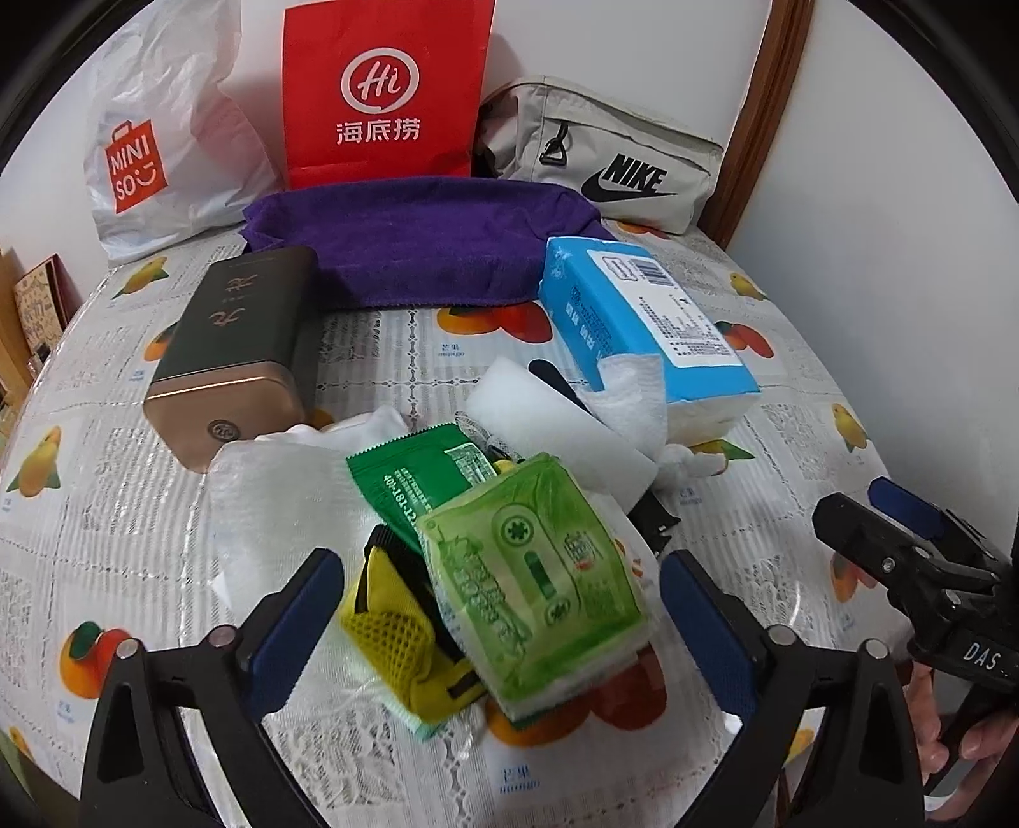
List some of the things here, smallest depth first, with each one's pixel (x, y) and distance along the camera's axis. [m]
1. green tissue pack: [543, 602], 0.108 m
2. yellow black mesh glove: [392, 616], 0.120 m
3. white plastic bag: [270, 502], 0.121 m
4. white foam roll: [510, 402], 0.152 m
5. green sachet packet: [404, 479], 0.154 m
6. blue tissue box: [604, 299], 0.212 m
7. purple fabric basket: [423, 241], 0.321 m
8. beige nike bag: [635, 165], 0.385 m

